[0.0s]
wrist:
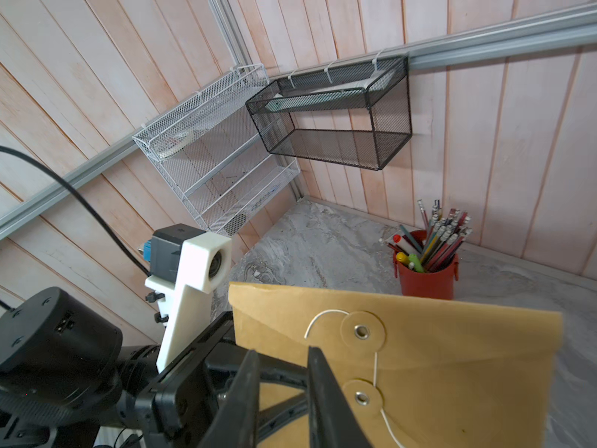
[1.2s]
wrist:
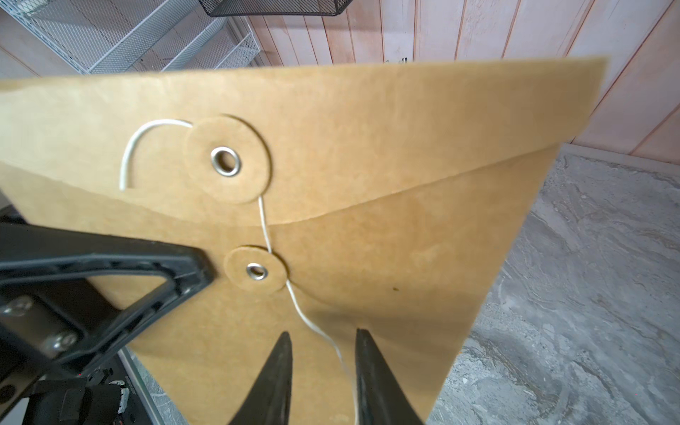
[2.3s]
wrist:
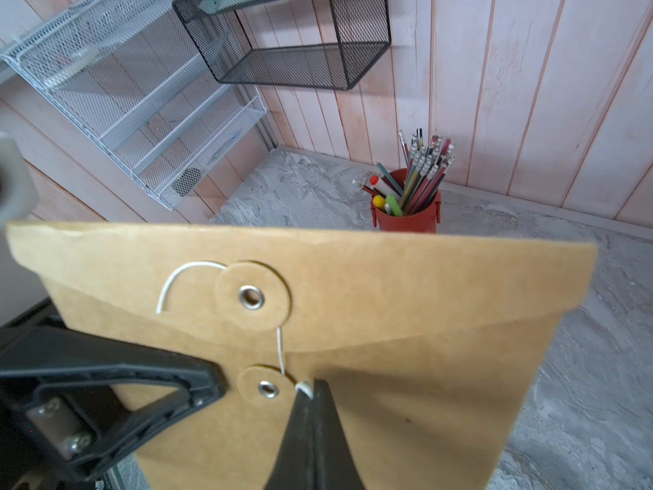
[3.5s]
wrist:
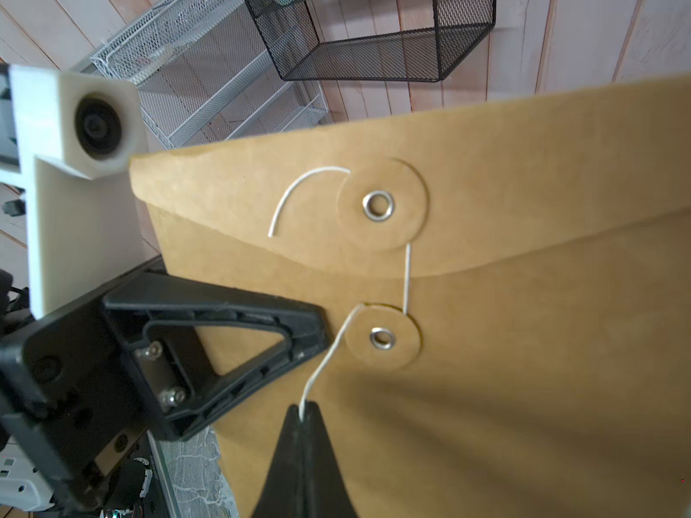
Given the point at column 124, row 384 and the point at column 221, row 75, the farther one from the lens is the point at column 221, row 75.
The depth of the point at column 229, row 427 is thirteen centimetres.
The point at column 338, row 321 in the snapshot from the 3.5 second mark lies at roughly ten centimetres from the camera.
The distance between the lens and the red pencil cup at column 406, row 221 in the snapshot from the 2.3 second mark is forty centimetres.
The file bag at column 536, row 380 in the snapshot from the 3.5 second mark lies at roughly nine centimetres from the camera.
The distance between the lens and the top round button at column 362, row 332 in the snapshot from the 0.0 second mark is fourteen centimetres.
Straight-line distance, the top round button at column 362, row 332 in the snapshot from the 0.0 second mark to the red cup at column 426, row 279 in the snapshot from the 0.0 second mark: thirty-four centimetres.
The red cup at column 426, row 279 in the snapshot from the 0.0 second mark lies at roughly forty-three centimetres from the camera.
